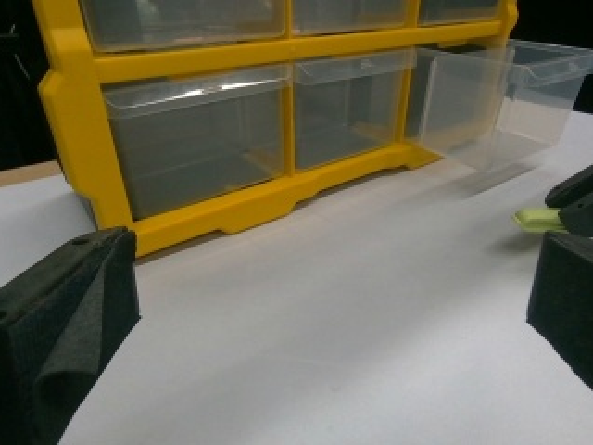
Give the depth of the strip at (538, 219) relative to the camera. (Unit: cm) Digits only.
24.3
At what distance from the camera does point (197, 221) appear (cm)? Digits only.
25.5
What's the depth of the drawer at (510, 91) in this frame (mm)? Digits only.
280
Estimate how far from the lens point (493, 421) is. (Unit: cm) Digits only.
15.8
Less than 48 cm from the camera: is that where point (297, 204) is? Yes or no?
yes
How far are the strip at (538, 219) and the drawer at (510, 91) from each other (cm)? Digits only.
9.7
